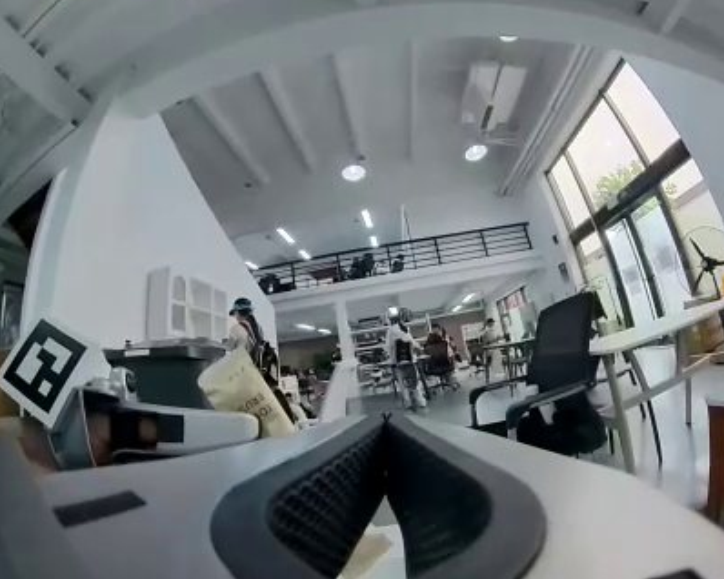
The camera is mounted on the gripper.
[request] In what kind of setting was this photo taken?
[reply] The photo was taken indoors, in a large open workspace with a high ceiling and an upper level.
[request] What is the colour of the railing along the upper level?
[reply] Black
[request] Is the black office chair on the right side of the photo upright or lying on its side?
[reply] The black office chair is upright.
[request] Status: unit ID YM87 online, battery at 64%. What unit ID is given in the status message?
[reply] YM87
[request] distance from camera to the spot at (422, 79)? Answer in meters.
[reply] approx. 4.41 metres
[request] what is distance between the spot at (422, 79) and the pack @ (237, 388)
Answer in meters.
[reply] approx. 6.01 metres
